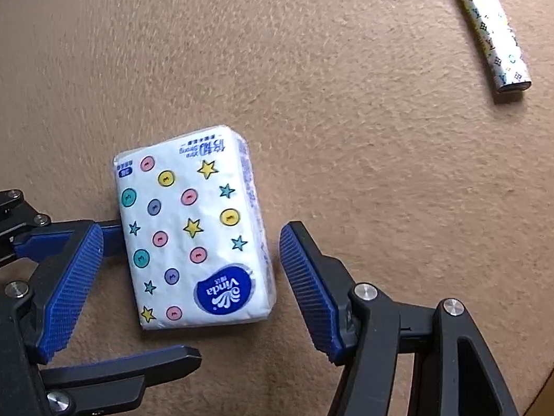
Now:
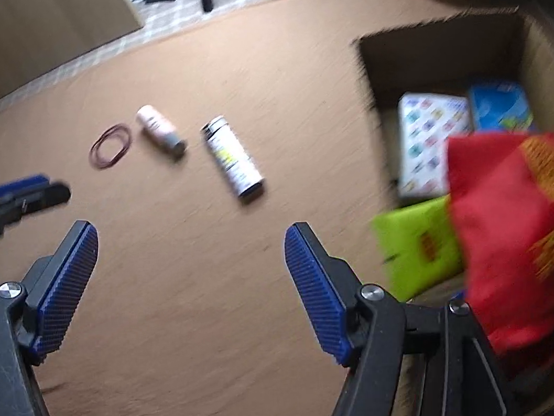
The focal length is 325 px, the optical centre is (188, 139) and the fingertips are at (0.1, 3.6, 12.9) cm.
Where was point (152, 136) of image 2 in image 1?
out of view
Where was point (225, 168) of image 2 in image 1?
[478, 29]
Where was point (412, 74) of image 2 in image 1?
out of view
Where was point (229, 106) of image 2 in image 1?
out of view
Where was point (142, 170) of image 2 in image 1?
out of view
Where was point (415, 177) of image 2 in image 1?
out of view
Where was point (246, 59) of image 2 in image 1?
out of view
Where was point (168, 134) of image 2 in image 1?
out of view
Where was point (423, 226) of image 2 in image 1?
out of view
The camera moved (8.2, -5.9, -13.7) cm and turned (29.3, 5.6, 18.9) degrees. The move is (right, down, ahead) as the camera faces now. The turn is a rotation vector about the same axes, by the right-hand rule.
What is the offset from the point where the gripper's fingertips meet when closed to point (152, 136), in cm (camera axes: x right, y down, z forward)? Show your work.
Same point in image 1: out of view, so can't triangulate
Depth by eye ≈ 34.3 cm
Right of the camera = (x - centre x) × depth / focal length = (152 - 188) × 34.3 / 325 = -3.8 cm
Down from the camera = (y - centre y) × depth / focal length = (136 - 139) × 34.3 / 325 = -0.3 cm
Offset = (right, down, depth) - fingertips = (-3.8, -0.3, 34.3) - (0.1, 3.6, 12.9) = (-3.9, -3.9, 21.4) cm
Is that point where the fingertips would close? no
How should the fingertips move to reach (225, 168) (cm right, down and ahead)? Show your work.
Same point in image 1: (478, 29)
Lens distortion: too large to triangulate
Depth by eye ≈ 27.0 cm
Right of the camera = (x - centre x) × depth / focal length = (225 - 188) × 27.0 / 325 = 3.1 cm
Down from the camera = (y - centre y) × depth / focal length = (168 - 139) × 27.0 / 325 = 2.4 cm
Offset = (right, down, depth) - fingertips = (3.1, 2.4, 27.0) - (0.1, 3.6, 12.9) = (3.0, -1.2, 14.1) cm
Is that point where the fingertips would close? no
